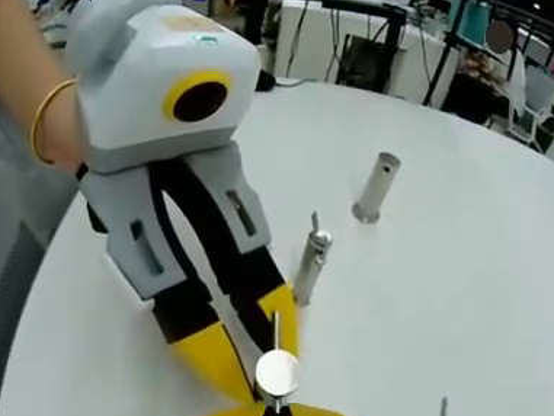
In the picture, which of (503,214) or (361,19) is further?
(361,19)

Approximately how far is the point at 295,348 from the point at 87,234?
0.20 m

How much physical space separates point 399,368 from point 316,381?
0.197 feet

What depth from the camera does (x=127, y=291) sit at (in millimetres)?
193

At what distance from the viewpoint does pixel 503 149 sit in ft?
1.63

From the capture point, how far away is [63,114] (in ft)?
0.45

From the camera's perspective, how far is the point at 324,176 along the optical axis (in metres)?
0.31

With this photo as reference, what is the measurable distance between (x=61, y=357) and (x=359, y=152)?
0.36 metres

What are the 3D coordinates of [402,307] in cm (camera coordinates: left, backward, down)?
(-9.5, -21.1, 7.2)

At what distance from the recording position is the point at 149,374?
154mm

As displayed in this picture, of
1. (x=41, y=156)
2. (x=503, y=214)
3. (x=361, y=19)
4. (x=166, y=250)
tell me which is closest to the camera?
(x=166, y=250)

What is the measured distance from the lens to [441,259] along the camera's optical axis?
0.25m

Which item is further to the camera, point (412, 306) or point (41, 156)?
point (412, 306)

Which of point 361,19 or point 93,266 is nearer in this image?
point 93,266

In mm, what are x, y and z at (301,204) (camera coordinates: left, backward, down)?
(-22, -277, -4)

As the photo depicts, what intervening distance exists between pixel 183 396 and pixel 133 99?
6.15 inches

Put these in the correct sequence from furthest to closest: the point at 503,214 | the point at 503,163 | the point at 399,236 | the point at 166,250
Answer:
the point at 503,163
the point at 503,214
the point at 399,236
the point at 166,250

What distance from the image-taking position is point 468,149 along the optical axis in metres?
0.44

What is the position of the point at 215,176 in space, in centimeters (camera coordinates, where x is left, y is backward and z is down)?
(3.1, -15.5, -1.6)

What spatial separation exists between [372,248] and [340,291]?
0.184 ft

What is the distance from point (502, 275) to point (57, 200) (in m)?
0.45

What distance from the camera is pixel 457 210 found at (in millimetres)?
311

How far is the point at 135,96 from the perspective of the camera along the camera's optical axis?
95 millimetres
